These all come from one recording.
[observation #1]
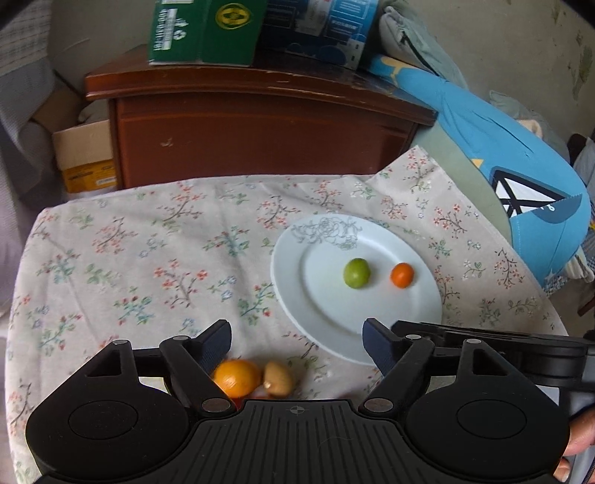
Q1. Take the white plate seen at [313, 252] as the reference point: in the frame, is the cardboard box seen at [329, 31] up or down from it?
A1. Up.

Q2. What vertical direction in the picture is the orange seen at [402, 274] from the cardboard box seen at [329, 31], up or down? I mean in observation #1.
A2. Down.

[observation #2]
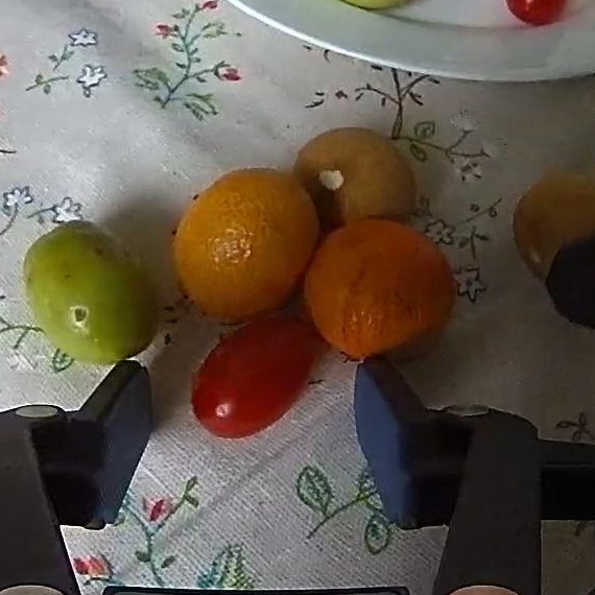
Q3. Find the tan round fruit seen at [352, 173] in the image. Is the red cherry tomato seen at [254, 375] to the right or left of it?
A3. Left.

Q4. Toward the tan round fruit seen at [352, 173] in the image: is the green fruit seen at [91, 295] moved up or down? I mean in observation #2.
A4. Up.

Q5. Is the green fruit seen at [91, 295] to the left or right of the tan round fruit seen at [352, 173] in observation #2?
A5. Left.

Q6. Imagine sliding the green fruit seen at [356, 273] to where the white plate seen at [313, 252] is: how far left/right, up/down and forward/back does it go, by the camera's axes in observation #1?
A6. Left 4.5 cm, then up 2.2 cm, then forward 2.4 cm.

